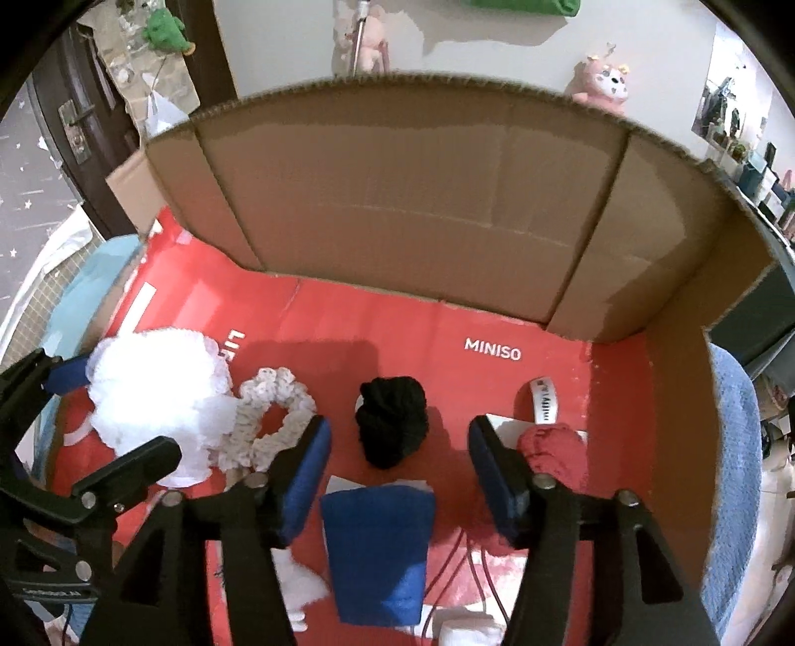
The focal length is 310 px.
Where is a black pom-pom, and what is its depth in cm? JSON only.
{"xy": [393, 423], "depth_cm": 13.3}
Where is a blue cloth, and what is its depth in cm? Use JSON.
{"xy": [380, 547], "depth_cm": 11.9}
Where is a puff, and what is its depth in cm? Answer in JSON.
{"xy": [159, 398], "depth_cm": 11.7}
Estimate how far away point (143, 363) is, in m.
0.12
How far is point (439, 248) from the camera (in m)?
0.15
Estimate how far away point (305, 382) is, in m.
0.17
